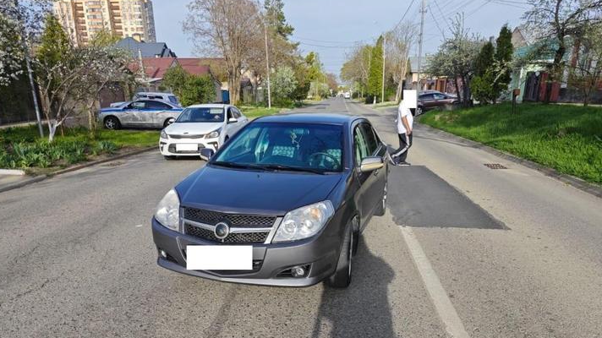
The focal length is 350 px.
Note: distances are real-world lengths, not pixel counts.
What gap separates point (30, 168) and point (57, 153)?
0.99 metres

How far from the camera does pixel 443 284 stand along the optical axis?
3.27 metres

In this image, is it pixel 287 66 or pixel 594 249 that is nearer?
pixel 594 249

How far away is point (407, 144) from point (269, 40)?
35687mm

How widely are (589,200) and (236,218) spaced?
6.54m

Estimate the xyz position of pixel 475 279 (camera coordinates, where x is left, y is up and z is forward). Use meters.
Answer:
(-1.66, -1.05, 3.36)

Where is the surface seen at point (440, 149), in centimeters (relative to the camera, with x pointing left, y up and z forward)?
(-471, 67, 1199)

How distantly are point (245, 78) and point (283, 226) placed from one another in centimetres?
6496

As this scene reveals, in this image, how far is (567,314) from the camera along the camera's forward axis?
285cm

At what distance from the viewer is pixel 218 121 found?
10158 mm

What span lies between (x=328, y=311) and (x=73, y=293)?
2.23 metres

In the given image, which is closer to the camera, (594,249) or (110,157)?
(594,249)

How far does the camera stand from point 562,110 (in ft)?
45.3

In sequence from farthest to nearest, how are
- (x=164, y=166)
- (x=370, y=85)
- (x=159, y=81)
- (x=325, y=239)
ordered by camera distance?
(x=370, y=85), (x=159, y=81), (x=164, y=166), (x=325, y=239)

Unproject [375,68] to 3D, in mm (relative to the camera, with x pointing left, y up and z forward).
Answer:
(-12463, 16700, 58925)

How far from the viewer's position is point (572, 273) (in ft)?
11.6

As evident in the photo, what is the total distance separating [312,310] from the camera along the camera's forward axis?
9.33 feet

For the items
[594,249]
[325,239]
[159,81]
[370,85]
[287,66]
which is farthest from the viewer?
[370,85]

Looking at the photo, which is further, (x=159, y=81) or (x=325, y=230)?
(x=159, y=81)

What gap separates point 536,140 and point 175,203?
11497 mm

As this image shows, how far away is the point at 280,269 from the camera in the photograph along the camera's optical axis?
2.58m

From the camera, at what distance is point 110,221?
4848 mm

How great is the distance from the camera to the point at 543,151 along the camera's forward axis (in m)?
9.65
